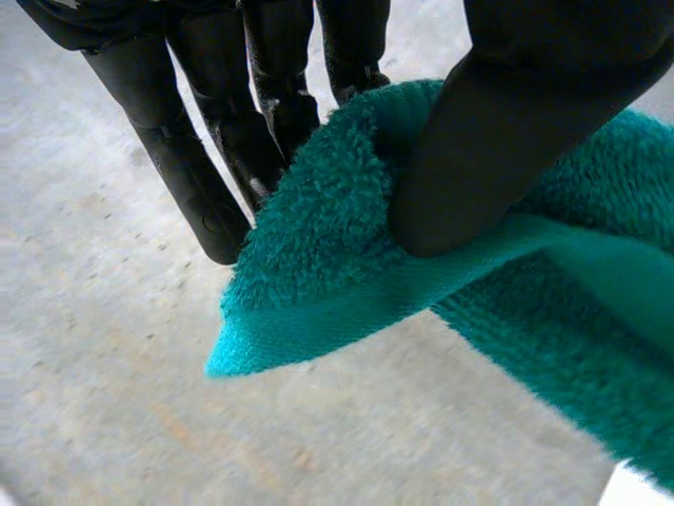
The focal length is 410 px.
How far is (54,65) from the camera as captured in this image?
3.072 ft

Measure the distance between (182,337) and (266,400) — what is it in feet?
0.606

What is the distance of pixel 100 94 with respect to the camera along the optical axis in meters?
0.911

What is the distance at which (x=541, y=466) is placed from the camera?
671mm

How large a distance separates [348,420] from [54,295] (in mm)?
571

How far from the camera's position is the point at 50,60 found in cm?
94.1

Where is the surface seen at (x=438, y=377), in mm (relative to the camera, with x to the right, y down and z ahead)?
(175, 211, 719)

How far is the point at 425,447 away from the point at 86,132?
91.6 cm

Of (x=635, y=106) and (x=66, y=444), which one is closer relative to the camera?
(x=66, y=444)

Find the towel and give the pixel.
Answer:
[348, 265]

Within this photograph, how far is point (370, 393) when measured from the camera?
70.3 centimetres

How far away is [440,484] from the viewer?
654 millimetres

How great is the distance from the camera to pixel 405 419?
69.0 cm

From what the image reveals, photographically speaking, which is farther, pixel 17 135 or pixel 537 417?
pixel 17 135

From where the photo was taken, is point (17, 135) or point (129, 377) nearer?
point (129, 377)

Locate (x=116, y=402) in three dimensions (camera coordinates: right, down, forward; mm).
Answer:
(-367, 241, 679)

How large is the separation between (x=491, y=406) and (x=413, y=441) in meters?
0.149

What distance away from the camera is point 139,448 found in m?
0.654
